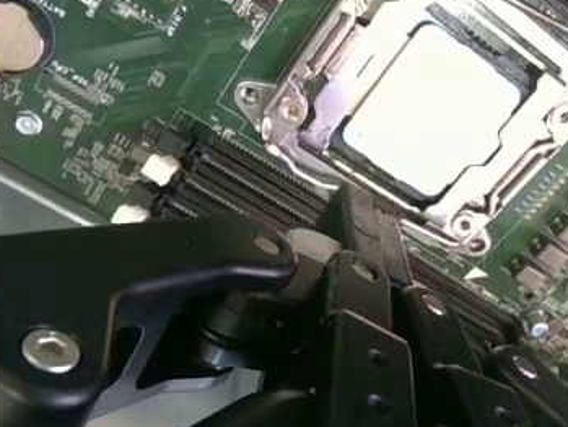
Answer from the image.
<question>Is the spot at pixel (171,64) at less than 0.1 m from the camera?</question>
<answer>No</answer>
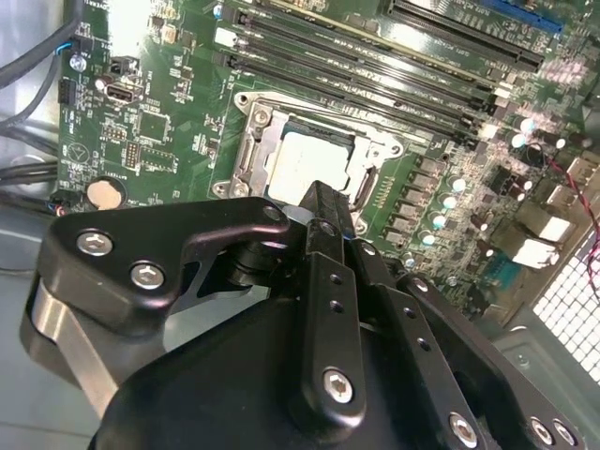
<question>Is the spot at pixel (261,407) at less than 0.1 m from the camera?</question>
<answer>Yes</answer>
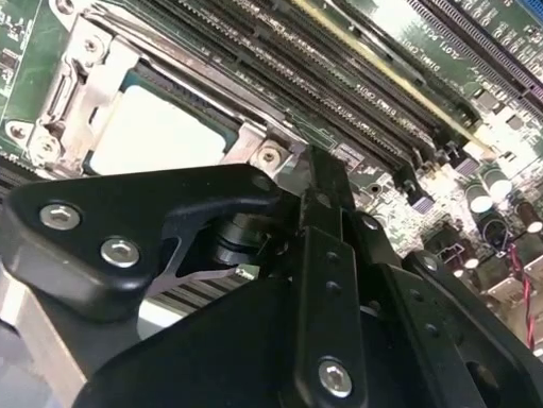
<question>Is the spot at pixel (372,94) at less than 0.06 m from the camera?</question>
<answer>No</answer>
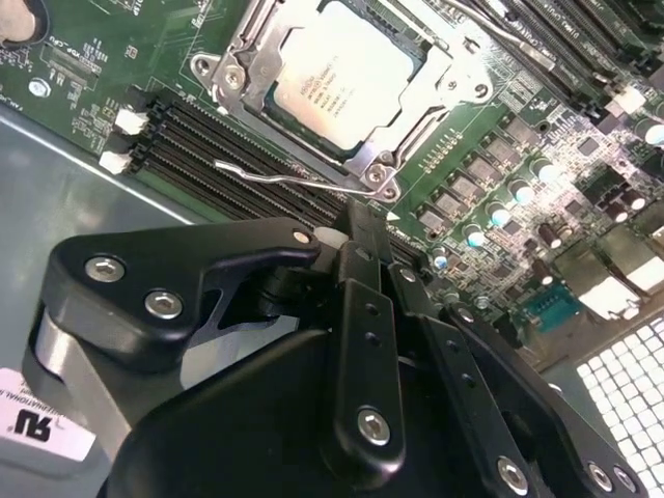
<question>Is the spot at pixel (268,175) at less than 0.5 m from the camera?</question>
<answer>Yes</answer>
